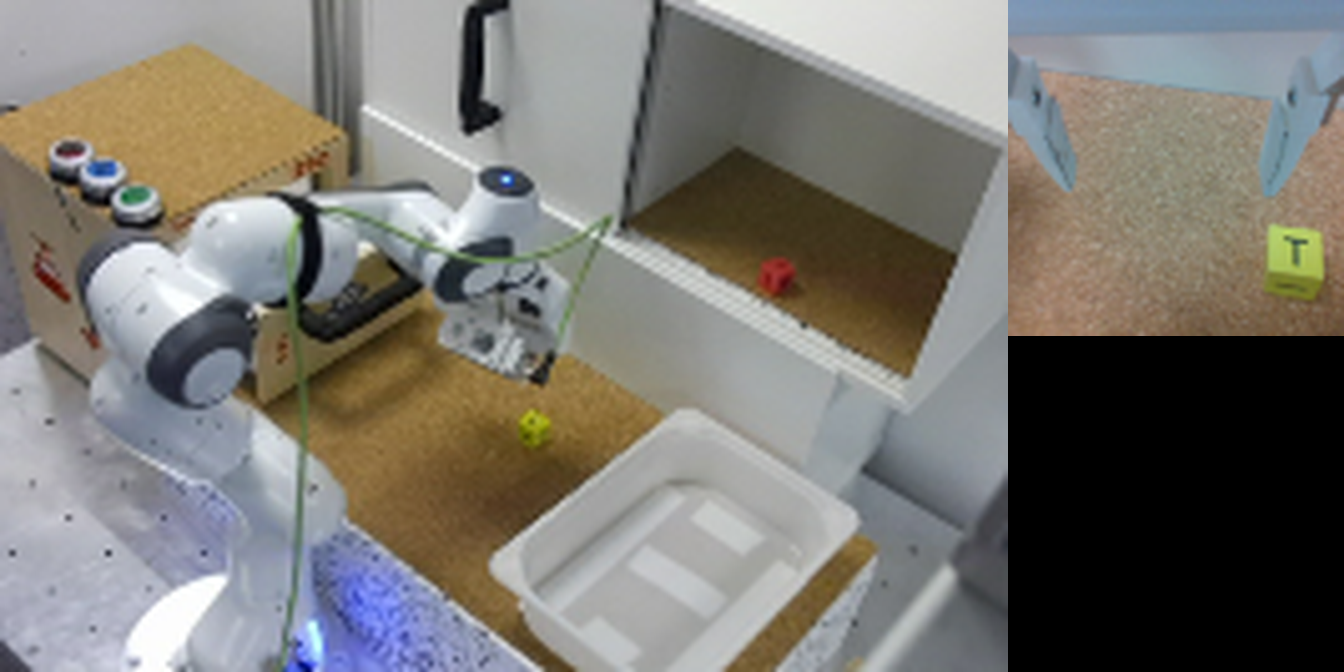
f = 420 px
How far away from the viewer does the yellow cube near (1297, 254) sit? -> The depth is 280mm.
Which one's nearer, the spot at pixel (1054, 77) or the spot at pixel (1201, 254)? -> That's the spot at pixel (1201, 254).
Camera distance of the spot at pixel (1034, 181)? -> About 361mm.
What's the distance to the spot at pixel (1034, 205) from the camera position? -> It's 346mm away.
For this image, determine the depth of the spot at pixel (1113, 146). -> Close to 386mm.
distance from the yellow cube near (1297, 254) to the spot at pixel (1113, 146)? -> 191mm
